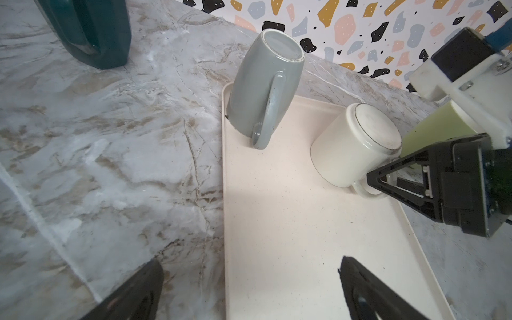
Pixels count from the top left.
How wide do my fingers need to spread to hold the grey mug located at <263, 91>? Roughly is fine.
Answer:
My estimate is 7cm.
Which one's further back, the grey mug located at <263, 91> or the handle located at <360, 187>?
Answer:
I'd go with the handle.
